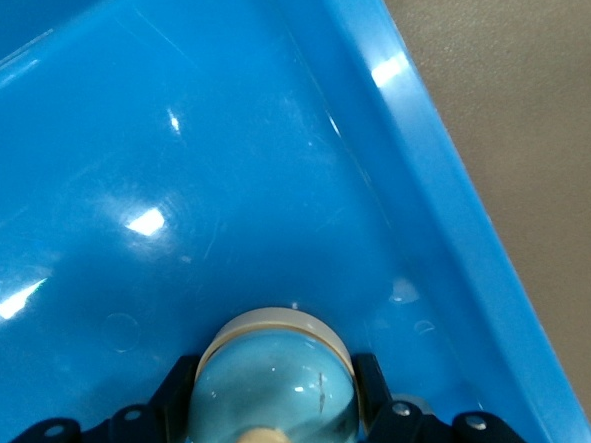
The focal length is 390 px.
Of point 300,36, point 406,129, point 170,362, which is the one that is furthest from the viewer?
point 170,362

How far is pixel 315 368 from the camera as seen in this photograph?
0.12m

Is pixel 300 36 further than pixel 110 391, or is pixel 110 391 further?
pixel 110 391

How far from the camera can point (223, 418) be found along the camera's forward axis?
0.370 ft

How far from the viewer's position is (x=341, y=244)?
0.475ft

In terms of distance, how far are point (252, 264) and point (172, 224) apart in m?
0.03

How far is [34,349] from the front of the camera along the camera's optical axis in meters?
0.15

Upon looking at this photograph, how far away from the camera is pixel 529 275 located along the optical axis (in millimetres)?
146

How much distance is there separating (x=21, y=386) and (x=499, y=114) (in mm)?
216

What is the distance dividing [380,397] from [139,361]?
96 mm

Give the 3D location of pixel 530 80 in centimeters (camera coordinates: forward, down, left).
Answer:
(13.9, -5.1, -8.6)

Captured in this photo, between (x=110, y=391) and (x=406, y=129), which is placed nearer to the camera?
(x=406, y=129)

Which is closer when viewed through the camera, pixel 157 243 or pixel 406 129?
pixel 406 129

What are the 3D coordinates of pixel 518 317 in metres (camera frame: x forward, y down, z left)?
(0.116, 0.030, -0.068)

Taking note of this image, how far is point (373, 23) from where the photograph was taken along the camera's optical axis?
0.358ft

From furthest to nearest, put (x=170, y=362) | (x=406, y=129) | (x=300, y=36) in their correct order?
(x=170, y=362), (x=300, y=36), (x=406, y=129)

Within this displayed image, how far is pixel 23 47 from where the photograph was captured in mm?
141

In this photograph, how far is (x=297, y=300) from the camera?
14.8 centimetres

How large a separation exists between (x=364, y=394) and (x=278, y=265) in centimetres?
5.4

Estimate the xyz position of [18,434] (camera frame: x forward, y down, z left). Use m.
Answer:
(0.158, 0.088, 0.114)

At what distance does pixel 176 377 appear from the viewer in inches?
5.31

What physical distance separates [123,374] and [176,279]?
0.151 ft

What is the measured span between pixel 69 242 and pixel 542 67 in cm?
18.8
